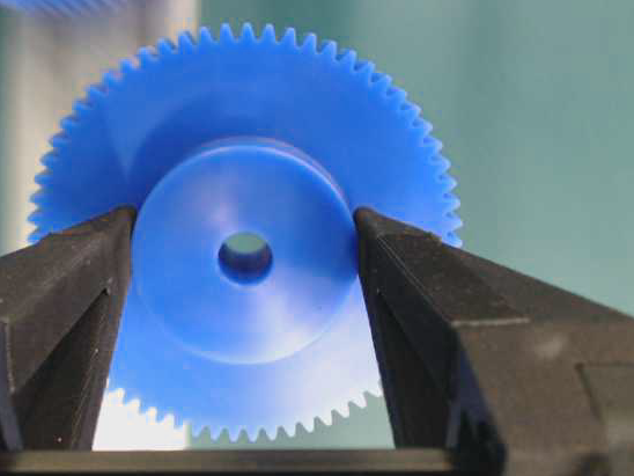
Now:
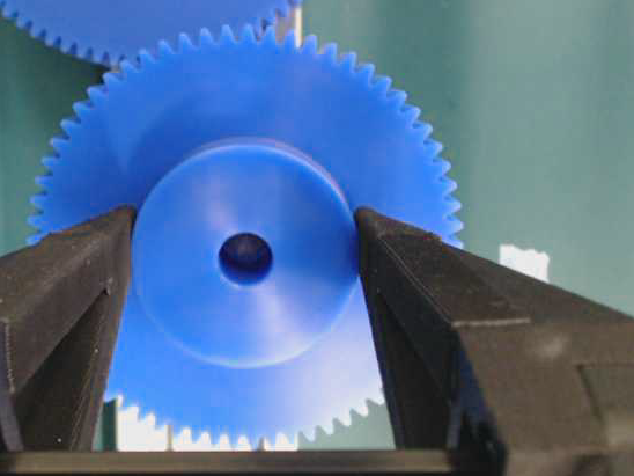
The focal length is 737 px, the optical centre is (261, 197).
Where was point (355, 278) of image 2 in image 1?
moved
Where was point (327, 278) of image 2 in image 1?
moved
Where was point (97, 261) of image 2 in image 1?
on the gripper
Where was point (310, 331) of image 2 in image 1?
moved
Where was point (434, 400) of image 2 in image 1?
on the gripper
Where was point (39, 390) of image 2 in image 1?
on the gripper
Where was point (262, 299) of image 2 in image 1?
moved
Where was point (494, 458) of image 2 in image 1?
on the gripper
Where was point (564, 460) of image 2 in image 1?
on the gripper
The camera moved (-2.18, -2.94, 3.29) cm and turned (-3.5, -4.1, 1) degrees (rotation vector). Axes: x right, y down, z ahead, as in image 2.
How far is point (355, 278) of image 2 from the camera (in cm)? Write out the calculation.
Match in image 1: it moved, so can't triangulate
Depth by eye ~ 15.8 cm
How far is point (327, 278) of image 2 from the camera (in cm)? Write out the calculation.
Match in image 1: it moved, so can't triangulate
Depth by eye ~ 15.8 cm
